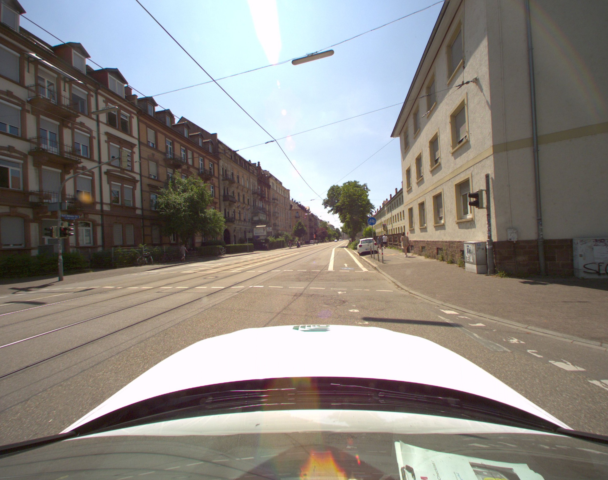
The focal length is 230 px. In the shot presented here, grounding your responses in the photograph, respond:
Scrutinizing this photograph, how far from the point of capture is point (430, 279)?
7.85m

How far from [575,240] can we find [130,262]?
959 inches

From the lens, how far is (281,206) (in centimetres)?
7353

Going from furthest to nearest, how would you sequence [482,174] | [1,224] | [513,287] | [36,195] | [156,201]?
[156,201], [36,195], [1,224], [482,174], [513,287]

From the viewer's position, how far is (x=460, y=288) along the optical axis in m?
6.47

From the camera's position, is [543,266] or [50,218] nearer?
[543,266]

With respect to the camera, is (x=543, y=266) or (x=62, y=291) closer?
(x=543, y=266)

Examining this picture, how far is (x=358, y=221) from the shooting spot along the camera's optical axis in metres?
36.2

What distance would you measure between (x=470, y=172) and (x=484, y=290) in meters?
4.78

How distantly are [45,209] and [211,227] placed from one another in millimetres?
11617

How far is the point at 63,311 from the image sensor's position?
6.17 meters

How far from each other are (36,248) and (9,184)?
17.5 ft

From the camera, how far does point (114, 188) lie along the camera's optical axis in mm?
21251

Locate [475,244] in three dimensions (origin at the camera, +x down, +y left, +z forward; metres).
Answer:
(0.20, -5.79, 7.87)

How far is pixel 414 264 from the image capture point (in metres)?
11.2

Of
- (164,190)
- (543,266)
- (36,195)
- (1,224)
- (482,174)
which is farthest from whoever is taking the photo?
(164,190)

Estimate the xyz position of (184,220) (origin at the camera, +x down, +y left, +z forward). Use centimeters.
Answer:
(-178, 1226, 2246)

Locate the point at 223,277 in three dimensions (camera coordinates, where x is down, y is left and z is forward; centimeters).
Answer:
(180, 396, 1066)

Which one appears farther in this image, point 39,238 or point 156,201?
point 156,201

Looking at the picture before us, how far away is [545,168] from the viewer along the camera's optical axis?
6.71 m

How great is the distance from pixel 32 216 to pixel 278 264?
1733 cm

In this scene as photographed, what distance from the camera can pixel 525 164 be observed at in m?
6.91

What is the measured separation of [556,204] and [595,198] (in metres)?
0.78
